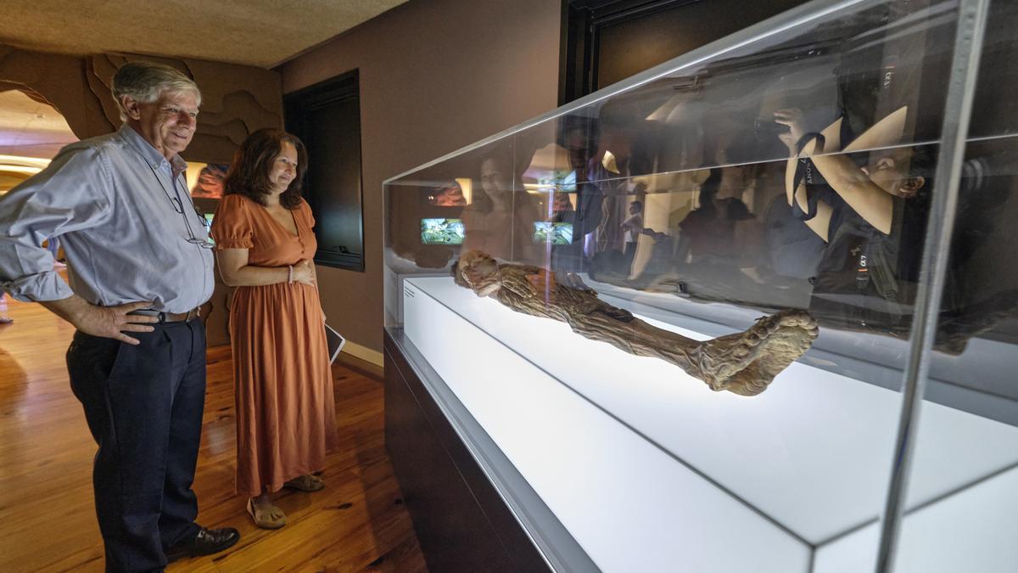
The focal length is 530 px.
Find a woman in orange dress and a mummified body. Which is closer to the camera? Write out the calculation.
Woman in orange dress: pixel (273, 323), depth ≈ 230.3 cm
Mummified body: pixel (640, 336), depth ≈ 144.8 cm
Depths: 144.8 < 230.3
Closer: mummified body
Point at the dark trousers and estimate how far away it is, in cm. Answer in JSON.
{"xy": [142, 436], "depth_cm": 184.3}
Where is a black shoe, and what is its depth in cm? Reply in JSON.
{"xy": [204, 543], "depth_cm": 219.9}
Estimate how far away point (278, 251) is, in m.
2.265
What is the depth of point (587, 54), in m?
2.903
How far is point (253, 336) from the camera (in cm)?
226.7
